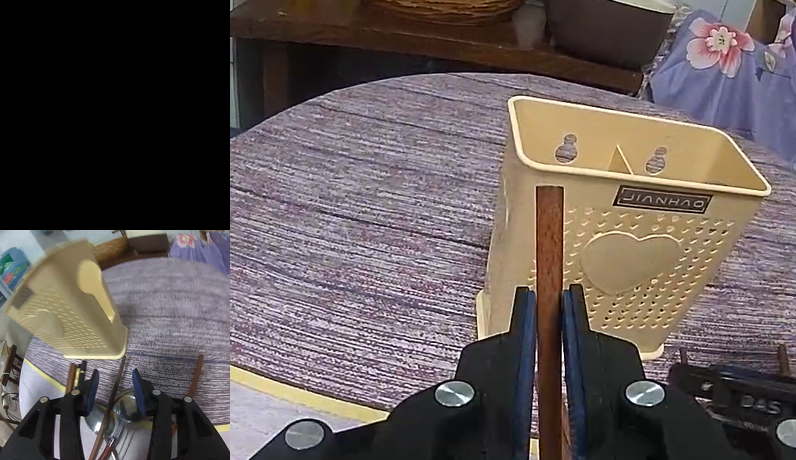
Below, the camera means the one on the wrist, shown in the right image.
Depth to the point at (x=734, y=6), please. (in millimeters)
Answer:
1199 millimeters
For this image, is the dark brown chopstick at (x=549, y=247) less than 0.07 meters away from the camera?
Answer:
No
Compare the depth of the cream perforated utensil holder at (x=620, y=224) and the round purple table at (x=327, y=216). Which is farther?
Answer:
The round purple table
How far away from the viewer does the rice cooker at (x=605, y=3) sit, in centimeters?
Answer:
72.1 centimeters
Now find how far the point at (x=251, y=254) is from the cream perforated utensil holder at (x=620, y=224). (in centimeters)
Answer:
26.4 centimeters
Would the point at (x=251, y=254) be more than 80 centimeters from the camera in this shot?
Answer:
No
